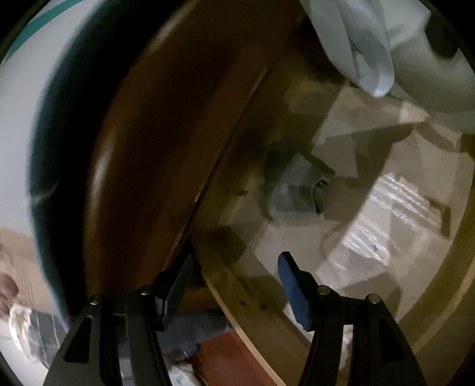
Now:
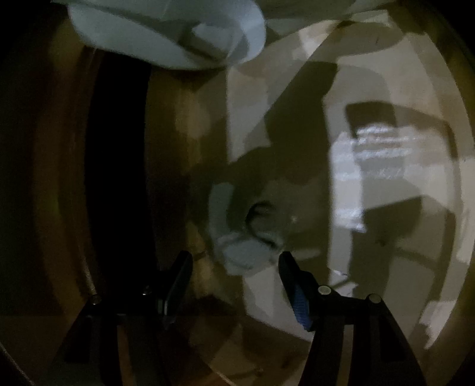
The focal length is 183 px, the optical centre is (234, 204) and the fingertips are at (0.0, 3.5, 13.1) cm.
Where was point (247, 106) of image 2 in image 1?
[341, 120]
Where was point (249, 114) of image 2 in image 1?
[339, 126]
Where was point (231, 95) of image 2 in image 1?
[336, 105]
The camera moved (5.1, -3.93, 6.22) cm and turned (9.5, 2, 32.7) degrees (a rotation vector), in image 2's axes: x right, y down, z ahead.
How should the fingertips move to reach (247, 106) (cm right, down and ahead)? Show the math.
Match in image 1: (341, 120)
Lens distortion: too large to triangulate
Estimated depth ≈ 14.1 cm
Right of the camera ≈ 1.1 cm
Down from the camera ≈ -8.4 cm
Offset = (right, down, depth) - fingertips = (1.1, -8.4, 14.1) - (0.0, 3.5, 13.1) = (1.1, -11.9, 1.0) cm
Between the fingers? no
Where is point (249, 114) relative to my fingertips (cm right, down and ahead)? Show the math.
Match in image 1: (339, 126)
Lens distortion: too large to triangulate
Estimated depth ≈ 14.0 cm
Right of the camera ≈ 1.3 cm
Down from the camera ≈ -7.5 cm
Offset = (right, down, depth) - fingertips = (1.3, -7.5, 14.0) - (0.0, 3.5, 13.1) = (1.3, -11.0, 0.9) cm
Between the fingers? no
